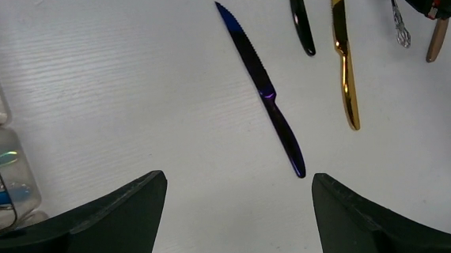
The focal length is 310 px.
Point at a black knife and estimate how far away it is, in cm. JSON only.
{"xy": [259, 75], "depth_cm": 33.9}
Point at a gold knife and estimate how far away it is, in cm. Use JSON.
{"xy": [342, 45], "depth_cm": 37.4}
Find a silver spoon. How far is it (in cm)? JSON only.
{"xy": [403, 35], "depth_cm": 40.7}
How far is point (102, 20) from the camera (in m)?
0.287
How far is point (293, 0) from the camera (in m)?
0.348
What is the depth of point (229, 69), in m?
0.329
